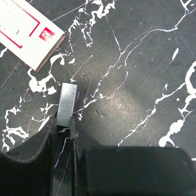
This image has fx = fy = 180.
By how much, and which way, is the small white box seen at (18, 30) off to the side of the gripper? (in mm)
35 millimeters left.
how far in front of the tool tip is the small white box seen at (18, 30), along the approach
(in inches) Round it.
Roughly 2 inches.
